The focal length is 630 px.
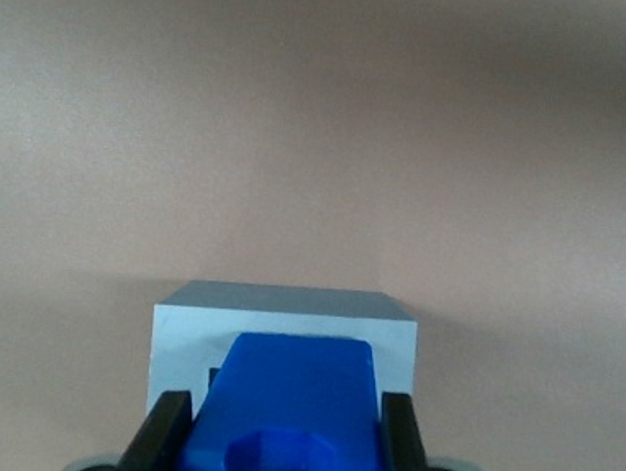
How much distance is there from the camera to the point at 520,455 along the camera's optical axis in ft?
1.00

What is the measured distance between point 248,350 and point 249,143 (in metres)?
0.12

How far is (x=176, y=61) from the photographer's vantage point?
29.0 cm

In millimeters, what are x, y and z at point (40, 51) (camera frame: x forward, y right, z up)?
(288, -125, 84)

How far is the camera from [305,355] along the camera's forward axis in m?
0.20

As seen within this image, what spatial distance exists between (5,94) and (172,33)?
0.08 m

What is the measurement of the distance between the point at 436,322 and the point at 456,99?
0.350 ft

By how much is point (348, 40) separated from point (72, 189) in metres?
0.14

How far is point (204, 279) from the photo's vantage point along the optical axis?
296 mm

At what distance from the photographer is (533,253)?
30.2 centimetres

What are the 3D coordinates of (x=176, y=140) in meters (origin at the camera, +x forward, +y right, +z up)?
(0.292, -0.063, 0.044)

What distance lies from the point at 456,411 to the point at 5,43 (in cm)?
27.0

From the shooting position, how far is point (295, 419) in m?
0.15

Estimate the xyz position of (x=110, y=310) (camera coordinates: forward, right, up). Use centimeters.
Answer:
(29.4, -9.2, -3.4)

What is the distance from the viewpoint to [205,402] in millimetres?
157

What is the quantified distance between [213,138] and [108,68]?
0.190 feet

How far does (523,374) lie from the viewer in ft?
1.00

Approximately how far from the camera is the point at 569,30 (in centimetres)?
29.8
